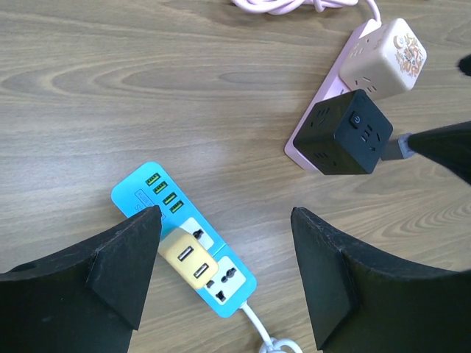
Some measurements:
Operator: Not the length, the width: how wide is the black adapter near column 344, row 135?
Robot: around 8.0 cm
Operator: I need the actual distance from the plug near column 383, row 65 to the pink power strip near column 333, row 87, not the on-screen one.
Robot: around 5.7 cm
